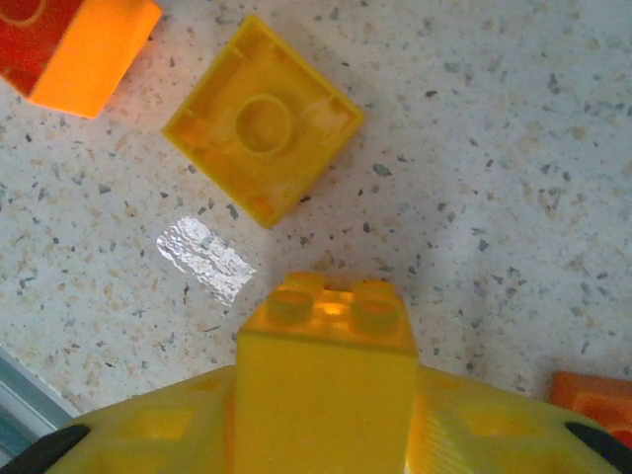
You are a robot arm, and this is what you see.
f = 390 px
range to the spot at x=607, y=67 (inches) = 3.2
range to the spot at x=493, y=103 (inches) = 3.4
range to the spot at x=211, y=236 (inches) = 3.9
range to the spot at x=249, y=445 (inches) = 2.8
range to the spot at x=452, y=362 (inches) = 3.7
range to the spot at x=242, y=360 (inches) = 2.7
